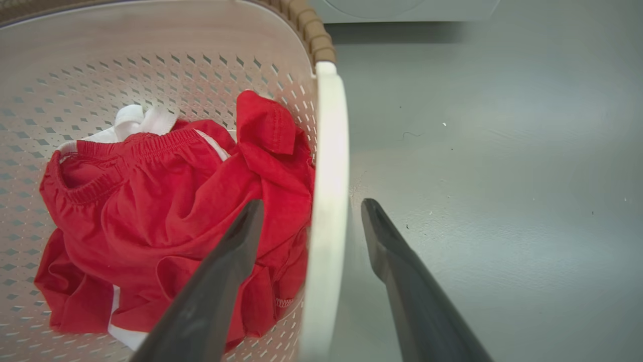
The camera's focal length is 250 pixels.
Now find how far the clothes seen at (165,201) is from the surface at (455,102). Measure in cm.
About 27.2 cm.

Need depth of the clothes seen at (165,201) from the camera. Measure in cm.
About 17.9 cm.

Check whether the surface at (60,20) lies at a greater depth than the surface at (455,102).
No.

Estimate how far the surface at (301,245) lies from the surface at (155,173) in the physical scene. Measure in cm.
About 12.3 cm.

